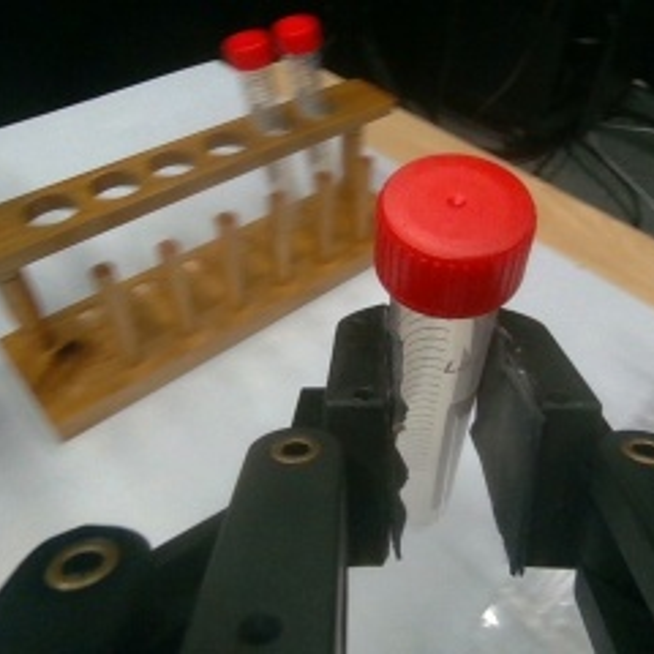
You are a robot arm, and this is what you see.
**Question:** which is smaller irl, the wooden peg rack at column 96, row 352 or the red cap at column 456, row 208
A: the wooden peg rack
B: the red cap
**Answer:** B: the red cap

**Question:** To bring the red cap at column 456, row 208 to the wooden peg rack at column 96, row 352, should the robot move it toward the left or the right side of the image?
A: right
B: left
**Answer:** B: left

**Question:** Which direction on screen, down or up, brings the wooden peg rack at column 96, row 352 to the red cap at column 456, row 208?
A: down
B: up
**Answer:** B: up

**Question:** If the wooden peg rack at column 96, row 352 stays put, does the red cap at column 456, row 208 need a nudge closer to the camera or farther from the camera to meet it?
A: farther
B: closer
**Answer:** A: farther

